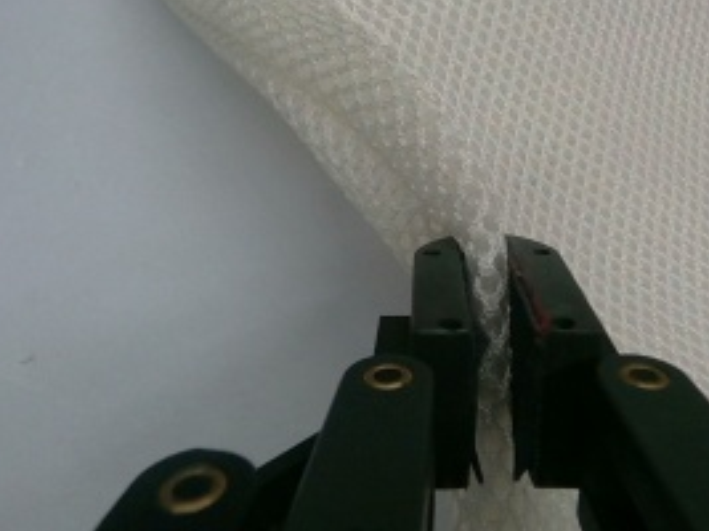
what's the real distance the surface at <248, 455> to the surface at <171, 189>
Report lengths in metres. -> 0.07 m
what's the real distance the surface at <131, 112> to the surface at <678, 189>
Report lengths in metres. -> 0.16 m
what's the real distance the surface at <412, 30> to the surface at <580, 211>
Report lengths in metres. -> 0.07 m
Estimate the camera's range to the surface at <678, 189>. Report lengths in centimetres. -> 16 cm
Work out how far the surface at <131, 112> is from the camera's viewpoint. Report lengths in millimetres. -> 174 mm
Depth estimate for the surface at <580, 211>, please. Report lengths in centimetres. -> 15 cm
